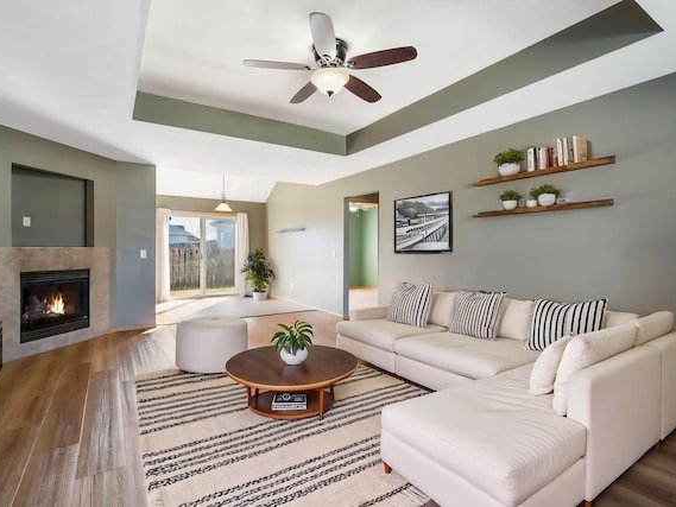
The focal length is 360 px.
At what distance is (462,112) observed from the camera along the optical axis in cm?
332

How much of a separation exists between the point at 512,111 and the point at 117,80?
3.30 meters

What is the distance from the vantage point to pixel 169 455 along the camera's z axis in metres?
2.04

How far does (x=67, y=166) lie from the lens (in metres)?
4.35

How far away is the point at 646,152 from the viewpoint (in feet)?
9.34

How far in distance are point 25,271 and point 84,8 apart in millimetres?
3382

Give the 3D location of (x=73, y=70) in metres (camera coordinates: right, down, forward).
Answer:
(-1.87, -1.29, 2.50)

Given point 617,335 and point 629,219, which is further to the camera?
point 629,219

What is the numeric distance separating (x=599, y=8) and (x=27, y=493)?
4.19m

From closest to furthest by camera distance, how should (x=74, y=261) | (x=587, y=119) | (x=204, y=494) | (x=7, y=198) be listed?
(x=204, y=494) < (x=587, y=119) < (x=7, y=198) < (x=74, y=261)

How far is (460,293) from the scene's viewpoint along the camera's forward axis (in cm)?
365

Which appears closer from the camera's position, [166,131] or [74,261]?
[166,131]

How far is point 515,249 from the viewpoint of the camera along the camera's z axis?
3703 millimetres

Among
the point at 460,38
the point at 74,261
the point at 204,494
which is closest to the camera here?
the point at 204,494

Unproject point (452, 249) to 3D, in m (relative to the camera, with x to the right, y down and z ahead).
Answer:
(1.34, -0.04, 4.33)

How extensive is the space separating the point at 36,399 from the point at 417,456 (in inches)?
115

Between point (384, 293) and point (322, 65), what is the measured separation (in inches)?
139

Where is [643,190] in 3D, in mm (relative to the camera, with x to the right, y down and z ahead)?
(2334, -482, 2869)

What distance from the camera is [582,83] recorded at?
9.32 ft

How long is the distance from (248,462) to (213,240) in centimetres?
769

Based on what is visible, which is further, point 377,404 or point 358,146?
point 358,146

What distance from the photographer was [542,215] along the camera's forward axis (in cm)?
347

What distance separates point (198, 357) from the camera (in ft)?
10.8
